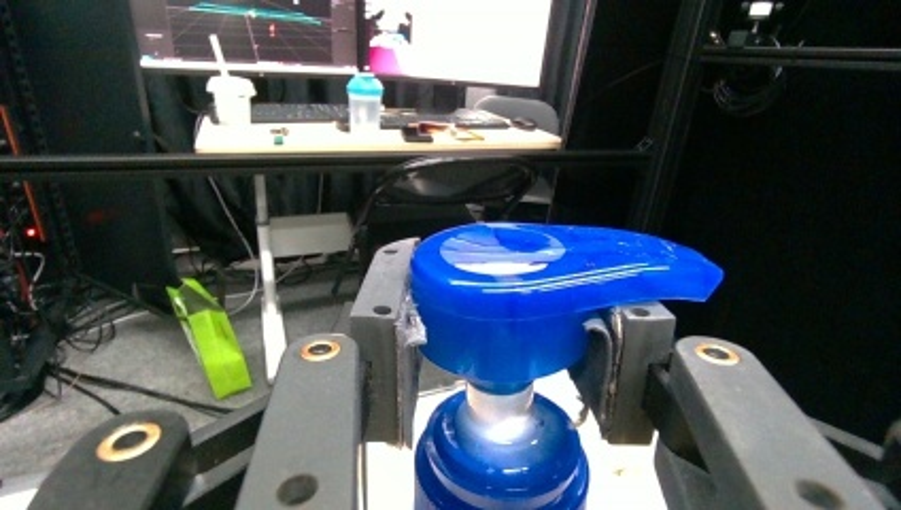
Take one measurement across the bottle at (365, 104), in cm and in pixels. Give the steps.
Real span ≈ 13.9 cm
Edge pixels: (365, 73), (365, 130)
Span in pixels = 130 - 73 = 57 px
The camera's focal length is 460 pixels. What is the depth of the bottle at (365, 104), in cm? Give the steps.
Depth = focal length · real span / span in pixels = 460 · 13.9 / 57 = 112.2 cm
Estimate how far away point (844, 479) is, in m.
0.049
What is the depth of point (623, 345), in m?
0.080
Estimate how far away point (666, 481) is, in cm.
7.4
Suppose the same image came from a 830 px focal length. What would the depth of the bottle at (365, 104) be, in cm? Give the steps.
Depth = focal length · real span / span in pixels = 830 · 13.9 / 57 = 202.4 cm
